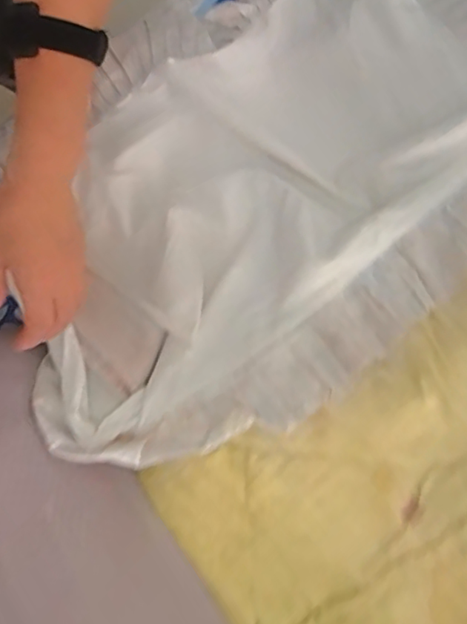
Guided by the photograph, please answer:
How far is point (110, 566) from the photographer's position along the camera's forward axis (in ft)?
1.847

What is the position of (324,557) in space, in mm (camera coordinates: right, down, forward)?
(86, 225, 595)

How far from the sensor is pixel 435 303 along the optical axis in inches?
23.75

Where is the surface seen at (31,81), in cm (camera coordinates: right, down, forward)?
(-13.6, -15.4, 34.6)

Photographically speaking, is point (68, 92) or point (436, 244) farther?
point (436, 244)

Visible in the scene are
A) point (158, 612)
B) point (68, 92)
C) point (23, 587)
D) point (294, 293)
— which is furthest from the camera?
point (294, 293)

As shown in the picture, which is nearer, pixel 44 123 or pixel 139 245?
pixel 44 123

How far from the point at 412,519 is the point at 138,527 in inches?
10.54

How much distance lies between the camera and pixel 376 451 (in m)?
0.599

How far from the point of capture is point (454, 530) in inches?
23.74

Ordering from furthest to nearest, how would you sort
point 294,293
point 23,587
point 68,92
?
point 294,293 → point 23,587 → point 68,92

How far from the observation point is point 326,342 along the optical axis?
1.995 feet

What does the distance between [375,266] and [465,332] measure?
0.378 feet

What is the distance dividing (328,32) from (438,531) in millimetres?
562

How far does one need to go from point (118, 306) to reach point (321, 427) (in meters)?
0.249

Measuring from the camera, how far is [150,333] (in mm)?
619

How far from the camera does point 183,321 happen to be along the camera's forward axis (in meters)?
0.620

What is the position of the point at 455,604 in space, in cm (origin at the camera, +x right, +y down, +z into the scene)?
(21.1, 26.7, 60.1)

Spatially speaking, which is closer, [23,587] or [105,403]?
[23,587]

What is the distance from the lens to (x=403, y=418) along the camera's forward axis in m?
0.600

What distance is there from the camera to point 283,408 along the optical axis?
584 millimetres

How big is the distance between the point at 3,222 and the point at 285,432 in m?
0.343

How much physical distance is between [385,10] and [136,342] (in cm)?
48.1
